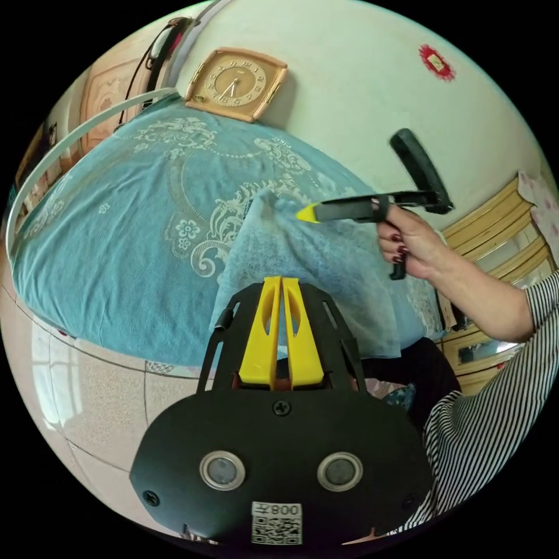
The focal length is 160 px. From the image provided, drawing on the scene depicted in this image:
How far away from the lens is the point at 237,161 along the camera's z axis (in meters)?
0.466

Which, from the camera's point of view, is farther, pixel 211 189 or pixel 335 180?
pixel 335 180

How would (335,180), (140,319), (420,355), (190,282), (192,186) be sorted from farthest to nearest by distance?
(335,180)
(420,355)
(192,186)
(190,282)
(140,319)

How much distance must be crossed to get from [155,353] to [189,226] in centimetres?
25.7

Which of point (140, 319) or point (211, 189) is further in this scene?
point (211, 189)

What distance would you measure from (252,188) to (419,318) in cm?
98.4

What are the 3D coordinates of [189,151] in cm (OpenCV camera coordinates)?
(-30.4, -44.0, 38.3)

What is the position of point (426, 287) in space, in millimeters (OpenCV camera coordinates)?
(1082, 19, 937)

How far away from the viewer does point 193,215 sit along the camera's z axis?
0.319 metres

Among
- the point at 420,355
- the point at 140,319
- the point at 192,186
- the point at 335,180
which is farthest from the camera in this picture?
the point at 335,180

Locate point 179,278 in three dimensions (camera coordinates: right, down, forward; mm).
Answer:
(-183, -11, 260)

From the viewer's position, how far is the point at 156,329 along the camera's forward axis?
0.213m

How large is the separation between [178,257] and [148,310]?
11.3 centimetres

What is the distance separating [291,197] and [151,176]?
44.2 cm

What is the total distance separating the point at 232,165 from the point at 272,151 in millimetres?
295

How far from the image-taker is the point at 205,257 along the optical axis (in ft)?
0.992

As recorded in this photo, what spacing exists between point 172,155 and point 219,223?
1.079ft

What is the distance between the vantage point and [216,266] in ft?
1.007

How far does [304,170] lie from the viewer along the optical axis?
66.4cm

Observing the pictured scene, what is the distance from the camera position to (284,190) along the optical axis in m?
0.519

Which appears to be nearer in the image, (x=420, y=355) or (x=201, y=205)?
(x=201, y=205)

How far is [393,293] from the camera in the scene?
608 mm

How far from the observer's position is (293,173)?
1.972 ft
